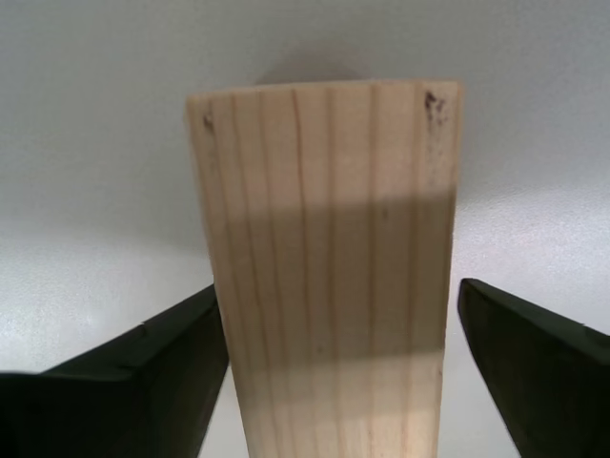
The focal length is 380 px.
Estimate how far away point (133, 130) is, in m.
0.104
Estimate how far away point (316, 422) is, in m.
0.067
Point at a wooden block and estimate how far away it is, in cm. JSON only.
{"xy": [329, 178], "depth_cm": 5.0}
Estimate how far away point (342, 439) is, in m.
0.069
